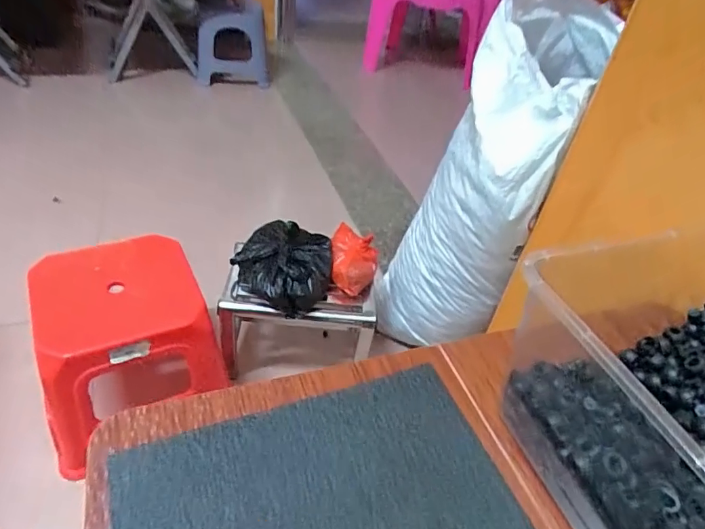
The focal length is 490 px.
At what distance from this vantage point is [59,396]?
0.755m

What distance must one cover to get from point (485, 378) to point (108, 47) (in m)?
2.722

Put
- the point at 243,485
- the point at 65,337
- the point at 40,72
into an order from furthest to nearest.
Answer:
the point at 40,72 → the point at 65,337 → the point at 243,485

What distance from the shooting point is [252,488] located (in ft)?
1.041

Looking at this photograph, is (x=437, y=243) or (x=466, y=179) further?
(x=437, y=243)

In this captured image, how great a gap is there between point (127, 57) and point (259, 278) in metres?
1.966

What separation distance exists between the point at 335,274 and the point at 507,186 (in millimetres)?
369

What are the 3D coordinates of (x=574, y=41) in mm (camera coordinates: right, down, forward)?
(388, -389, 850)

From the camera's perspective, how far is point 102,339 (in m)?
0.745

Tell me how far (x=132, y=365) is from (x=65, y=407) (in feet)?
0.385

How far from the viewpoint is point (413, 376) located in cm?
40.1

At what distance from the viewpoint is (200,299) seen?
794 millimetres

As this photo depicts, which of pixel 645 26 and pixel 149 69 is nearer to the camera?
pixel 645 26

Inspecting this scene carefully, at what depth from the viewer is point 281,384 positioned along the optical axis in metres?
0.390

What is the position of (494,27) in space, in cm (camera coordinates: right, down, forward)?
(22.9, -38.3, 78.7)

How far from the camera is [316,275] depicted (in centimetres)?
91.8

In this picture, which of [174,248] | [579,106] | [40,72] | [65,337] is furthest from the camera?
[40,72]

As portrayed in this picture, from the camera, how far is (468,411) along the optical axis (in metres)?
0.390

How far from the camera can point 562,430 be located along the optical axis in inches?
12.97

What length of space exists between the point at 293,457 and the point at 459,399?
5.64 inches

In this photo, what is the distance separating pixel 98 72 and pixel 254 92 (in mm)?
717

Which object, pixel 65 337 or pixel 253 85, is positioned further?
pixel 253 85

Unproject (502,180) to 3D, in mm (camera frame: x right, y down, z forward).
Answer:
(213, -120, 692)
